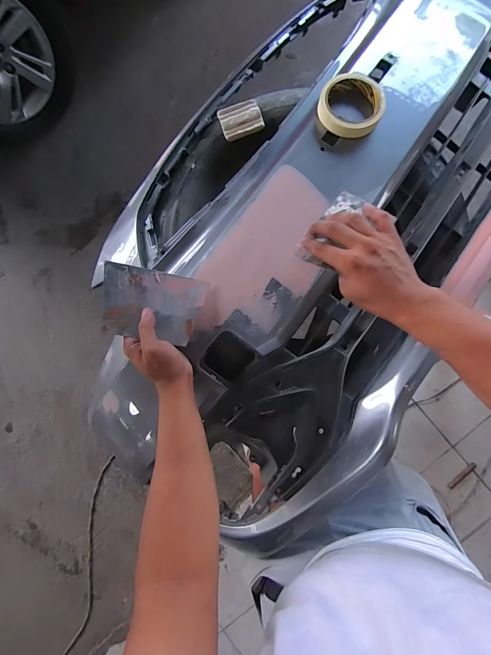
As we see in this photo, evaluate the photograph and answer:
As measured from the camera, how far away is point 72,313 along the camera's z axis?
150.4 centimetres

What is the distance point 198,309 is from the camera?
0.442 m

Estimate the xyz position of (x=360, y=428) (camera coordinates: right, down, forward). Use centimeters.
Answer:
(17.0, 14.9, 45.2)

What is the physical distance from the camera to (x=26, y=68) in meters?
1.338

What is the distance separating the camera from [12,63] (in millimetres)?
1292

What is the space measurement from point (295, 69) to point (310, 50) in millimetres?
98

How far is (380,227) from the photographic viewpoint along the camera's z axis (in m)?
0.373

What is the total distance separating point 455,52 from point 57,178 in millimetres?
1732

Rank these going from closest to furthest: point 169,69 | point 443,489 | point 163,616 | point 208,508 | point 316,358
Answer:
point 163,616 → point 208,508 → point 316,358 → point 443,489 → point 169,69

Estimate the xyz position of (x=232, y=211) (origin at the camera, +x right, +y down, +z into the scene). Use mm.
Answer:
(-20, -179, 473)

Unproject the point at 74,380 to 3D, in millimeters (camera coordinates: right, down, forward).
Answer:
(-822, 255, 1479)

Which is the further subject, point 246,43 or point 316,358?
point 246,43

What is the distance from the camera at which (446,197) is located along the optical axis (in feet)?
1.574

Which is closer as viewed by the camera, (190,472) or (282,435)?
(190,472)

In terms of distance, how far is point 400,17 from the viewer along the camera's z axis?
53.2cm

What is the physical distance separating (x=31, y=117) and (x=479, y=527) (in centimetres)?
272.0

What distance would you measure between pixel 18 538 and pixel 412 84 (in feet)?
6.968

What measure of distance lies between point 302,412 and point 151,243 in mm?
379

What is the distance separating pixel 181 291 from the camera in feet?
1.447

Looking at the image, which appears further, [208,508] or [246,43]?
[246,43]

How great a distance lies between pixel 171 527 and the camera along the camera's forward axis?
342mm

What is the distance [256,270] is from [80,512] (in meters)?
1.507

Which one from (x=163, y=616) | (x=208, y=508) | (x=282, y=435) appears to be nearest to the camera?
(x=163, y=616)
